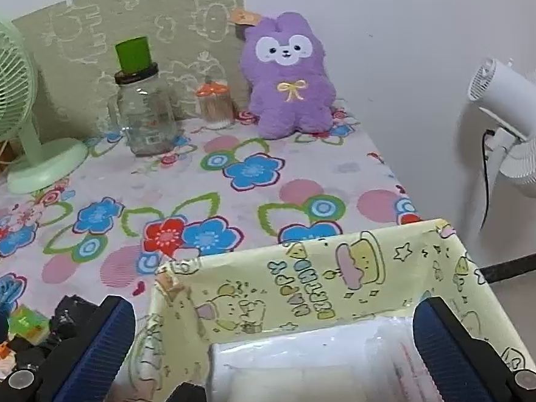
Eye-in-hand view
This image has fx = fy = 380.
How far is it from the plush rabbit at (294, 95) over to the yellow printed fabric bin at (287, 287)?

about 0.378 m

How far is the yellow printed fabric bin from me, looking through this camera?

about 0.244 m

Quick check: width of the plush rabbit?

about 0.121 m

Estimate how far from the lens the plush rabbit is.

about 0.554 m

